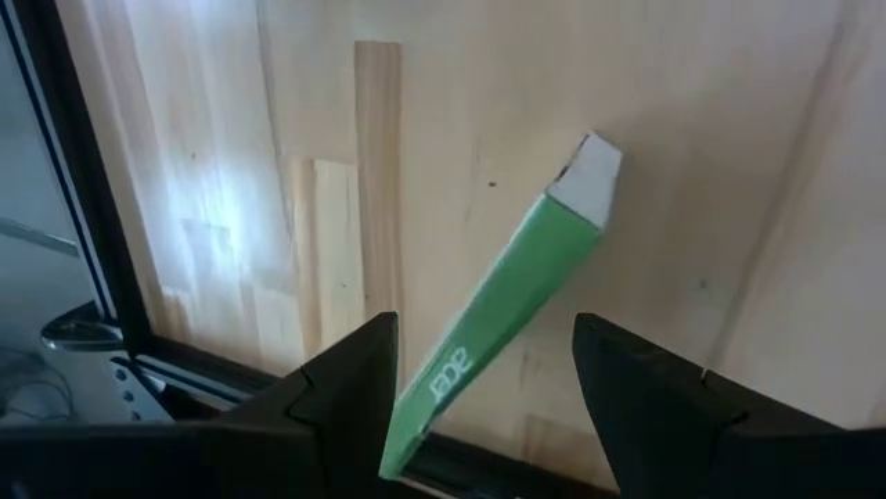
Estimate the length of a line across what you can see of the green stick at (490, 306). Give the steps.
Real size ≈ 1.4 cm
Endpoints: (473, 294), (522, 328)
Apparent size = √((522 - 473)² + (328 - 294)²) = 60 px
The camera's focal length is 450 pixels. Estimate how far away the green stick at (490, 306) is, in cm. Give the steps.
Depth = focal length × real size / apparent size = 450 × 1.4 / 60 = 10.5 cm
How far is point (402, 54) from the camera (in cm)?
18.2
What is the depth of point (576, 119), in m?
0.167
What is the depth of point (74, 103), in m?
0.256
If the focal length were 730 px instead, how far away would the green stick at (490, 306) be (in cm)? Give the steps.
Depth = focal length × real size / apparent size = 730 × 1.4 / 60 = 17.0 cm
